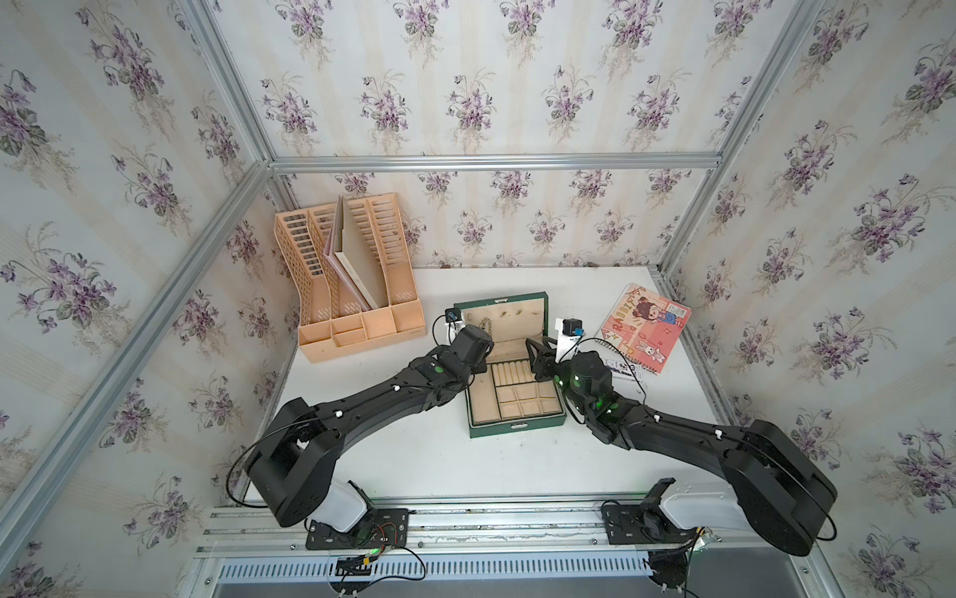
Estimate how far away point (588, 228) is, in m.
1.167
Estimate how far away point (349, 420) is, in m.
0.467
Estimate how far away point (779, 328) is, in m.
0.839
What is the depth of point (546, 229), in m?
1.173
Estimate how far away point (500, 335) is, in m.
0.921
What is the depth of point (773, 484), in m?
0.427
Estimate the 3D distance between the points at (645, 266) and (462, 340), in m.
0.888
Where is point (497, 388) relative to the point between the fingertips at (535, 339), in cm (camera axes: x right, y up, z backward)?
-8.4, -12.6, -5.6
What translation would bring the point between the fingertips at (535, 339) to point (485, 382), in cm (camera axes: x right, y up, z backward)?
-11.3, -11.8, -8.0
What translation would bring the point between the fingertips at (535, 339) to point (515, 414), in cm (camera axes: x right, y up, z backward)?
-4.4, -17.8, -1.7
